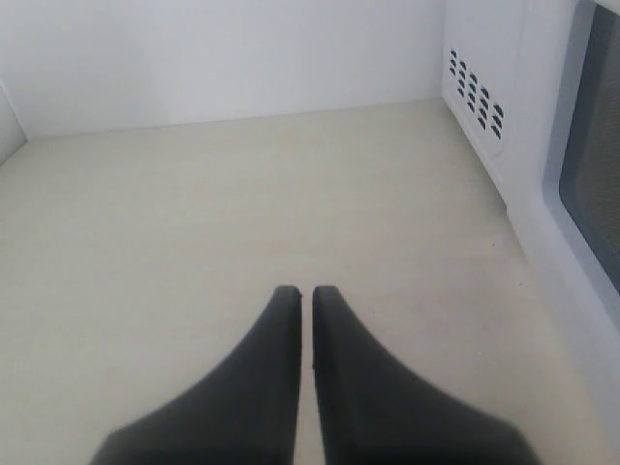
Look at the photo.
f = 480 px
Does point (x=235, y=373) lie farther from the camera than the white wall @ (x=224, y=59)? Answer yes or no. No
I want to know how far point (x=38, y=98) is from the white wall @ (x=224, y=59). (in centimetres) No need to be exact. It comes to 26 centimetres.
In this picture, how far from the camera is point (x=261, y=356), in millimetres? Roughly 81 millimetres.
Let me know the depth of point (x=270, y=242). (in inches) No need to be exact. That's 17 inches.
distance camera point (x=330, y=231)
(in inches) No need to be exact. 17 inches or so.
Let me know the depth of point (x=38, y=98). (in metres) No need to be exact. 0.65 metres, roughly.
